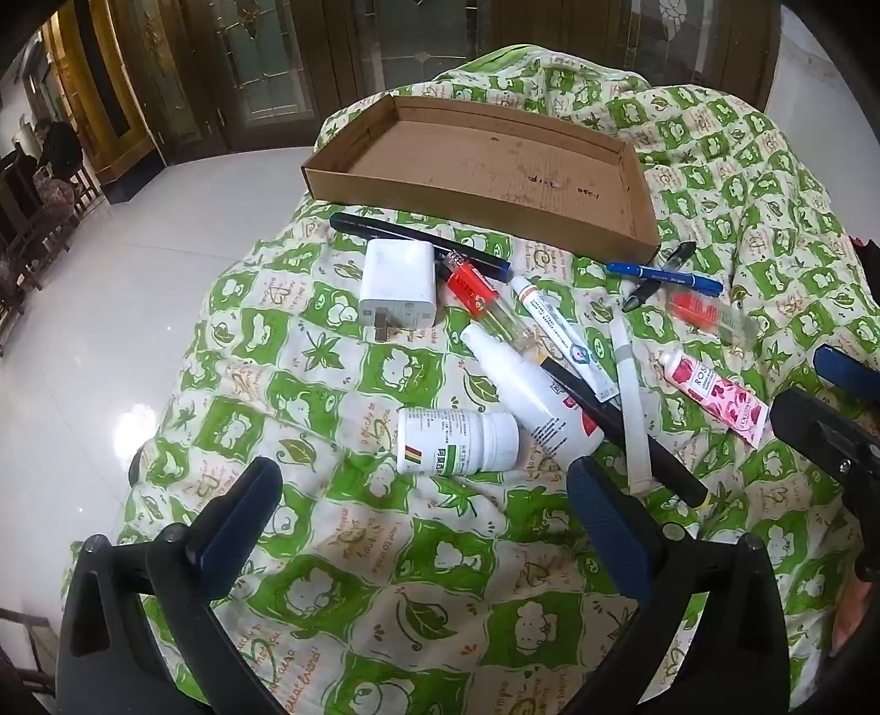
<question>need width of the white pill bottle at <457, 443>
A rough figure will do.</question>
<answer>About 3 cm.</answer>
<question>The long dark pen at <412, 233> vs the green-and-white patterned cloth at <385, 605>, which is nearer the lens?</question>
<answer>The green-and-white patterned cloth.</answer>
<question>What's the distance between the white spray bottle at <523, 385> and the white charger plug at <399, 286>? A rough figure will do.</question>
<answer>About 9 cm.</answer>
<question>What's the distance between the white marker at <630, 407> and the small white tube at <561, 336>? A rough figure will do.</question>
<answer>About 6 cm.</answer>
